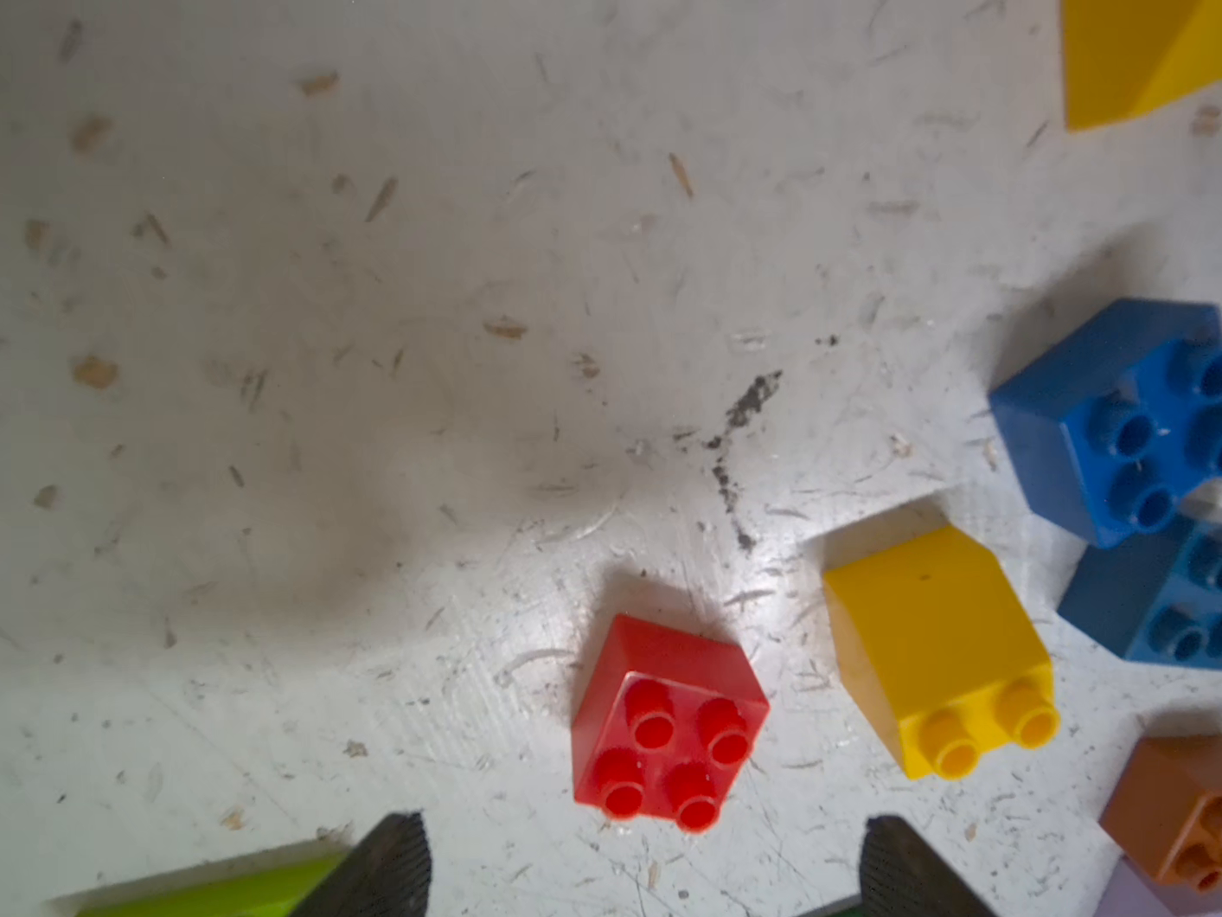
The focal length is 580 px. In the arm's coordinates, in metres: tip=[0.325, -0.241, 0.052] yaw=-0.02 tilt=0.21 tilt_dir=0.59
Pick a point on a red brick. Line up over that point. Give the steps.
Red brick: at (667, 718)
Spot straight below the gripper: (628, 762)
Gap right in the image ~ 0.007 m
Gap up in the image ~ 0.011 m
Image right, in the arm's axes = (cos(yaw), sin(yaw)) = (cos(-0.02), sin(-0.02)) = (1.000, -0.020)
Image up, in the arm's axes = (-sin(yaw), cos(yaw)) = (0.020, 1.000)
Move = gap right * image right + gap up * image up = 0.007 * (1.000, -0.020) + 0.011 * (0.020, 1.000) = (0.007, 0.011) m
Goal = tip + move = (0.325, -0.241) + (0.007, 0.011) = (0.332, -0.230) m
Length of the move = sqrt(0.007**2 + 0.011**2) = 0.013 m
Lined up already (within 0.02 m)? 0.013 < 0.02, so yes
